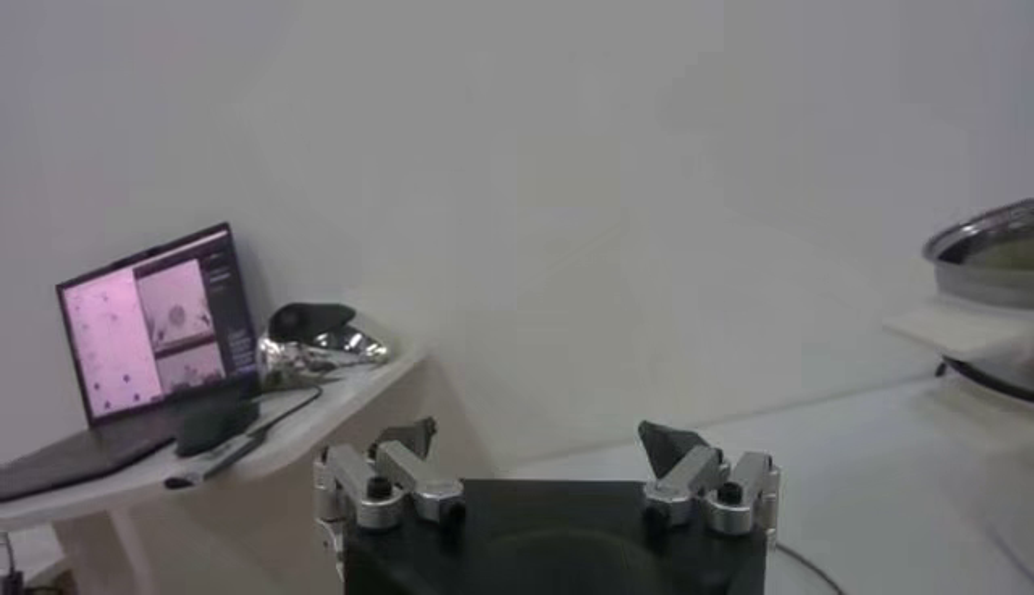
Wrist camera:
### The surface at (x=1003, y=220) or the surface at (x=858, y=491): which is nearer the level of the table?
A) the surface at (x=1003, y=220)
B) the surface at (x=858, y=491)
B)

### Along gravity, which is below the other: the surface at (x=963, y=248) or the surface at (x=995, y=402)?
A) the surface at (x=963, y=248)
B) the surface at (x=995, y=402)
B)

